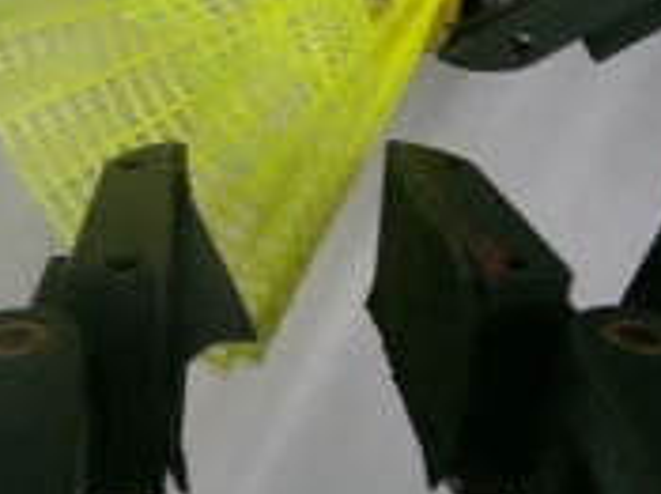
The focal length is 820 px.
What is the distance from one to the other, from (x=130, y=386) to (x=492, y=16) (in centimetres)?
7.6

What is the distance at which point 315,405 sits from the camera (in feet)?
0.57

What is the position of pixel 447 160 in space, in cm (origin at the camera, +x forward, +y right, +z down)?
(10.5, 1.4, -1.1)

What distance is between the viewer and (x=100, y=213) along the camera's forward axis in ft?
0.28

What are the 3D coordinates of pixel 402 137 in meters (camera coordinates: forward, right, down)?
(0.174, 0.014, -0.023)

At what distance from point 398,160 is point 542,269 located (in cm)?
2.9

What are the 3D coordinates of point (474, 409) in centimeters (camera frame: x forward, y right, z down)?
(8.6, 1.4, 1.7)

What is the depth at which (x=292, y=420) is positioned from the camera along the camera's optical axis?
174mm

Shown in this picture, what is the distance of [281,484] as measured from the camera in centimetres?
17.5

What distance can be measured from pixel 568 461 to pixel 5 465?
52 mm

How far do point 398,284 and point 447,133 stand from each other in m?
0.08

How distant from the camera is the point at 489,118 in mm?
178

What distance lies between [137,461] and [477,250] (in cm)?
4.0

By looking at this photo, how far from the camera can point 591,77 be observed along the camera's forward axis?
7.27 inches

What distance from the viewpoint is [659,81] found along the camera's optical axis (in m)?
0.19

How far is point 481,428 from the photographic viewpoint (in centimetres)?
8.6

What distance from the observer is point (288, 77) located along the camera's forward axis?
11.4 centimetres

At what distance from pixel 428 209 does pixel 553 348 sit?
2.1 centimetres
